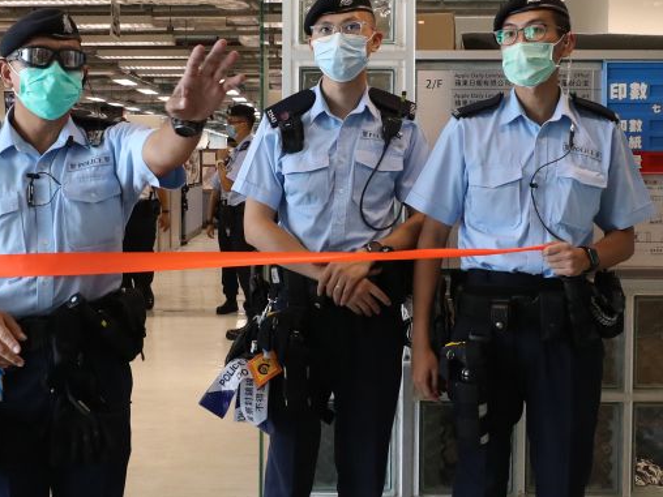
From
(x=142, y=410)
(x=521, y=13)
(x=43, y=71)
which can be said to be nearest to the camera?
(x=43, y=71)

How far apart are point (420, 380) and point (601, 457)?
0.84m

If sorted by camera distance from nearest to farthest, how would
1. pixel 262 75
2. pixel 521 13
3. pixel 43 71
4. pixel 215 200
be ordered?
pixel 43 71, pixel 521 13, pixel 262 75, pixel 215 200

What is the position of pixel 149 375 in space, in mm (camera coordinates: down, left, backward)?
(898, 1297, -7153)

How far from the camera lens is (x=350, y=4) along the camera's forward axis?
2.70m

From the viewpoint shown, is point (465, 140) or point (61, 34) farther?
point (465, 140)

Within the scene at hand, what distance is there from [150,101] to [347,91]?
66.6ft

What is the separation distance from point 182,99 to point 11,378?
73 centimetres

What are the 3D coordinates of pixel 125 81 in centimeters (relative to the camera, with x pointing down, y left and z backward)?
(-293, 361, -1768)

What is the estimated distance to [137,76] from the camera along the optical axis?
55.5 feet

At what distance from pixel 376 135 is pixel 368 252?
1.17 feet

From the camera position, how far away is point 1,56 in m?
2.20

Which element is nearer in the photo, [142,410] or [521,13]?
[521,13]

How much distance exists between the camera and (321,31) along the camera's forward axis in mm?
2722

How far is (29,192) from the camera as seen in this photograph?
7.20ft

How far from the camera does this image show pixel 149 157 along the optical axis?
6.97ft

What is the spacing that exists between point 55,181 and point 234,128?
4847mm

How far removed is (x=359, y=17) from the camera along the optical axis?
269 cm

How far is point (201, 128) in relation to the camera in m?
1.98

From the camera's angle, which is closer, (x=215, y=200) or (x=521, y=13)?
(x=521, y=13)

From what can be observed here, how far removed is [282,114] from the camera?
2.70 m

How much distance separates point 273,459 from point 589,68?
151cm

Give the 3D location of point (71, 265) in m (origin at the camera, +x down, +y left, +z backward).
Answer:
(0.04, 0.55, -2.11)
